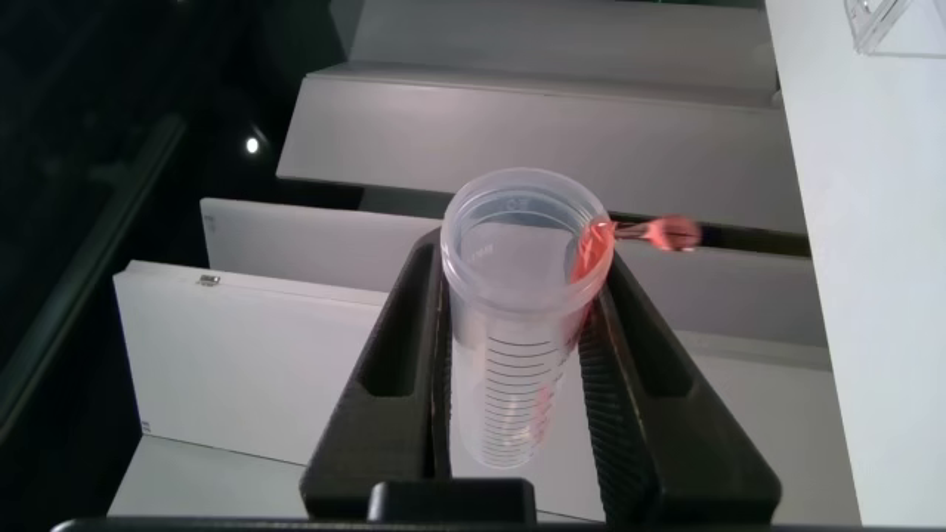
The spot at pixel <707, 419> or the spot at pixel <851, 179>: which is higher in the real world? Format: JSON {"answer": "spot at pixel <707, 419>"}
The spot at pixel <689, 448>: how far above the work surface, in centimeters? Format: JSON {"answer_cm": 17.7}
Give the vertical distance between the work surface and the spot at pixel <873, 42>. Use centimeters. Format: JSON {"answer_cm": 7.0}
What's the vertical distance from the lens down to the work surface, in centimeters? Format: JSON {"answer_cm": 20.4}
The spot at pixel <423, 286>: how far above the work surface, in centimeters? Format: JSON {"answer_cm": 22.4}
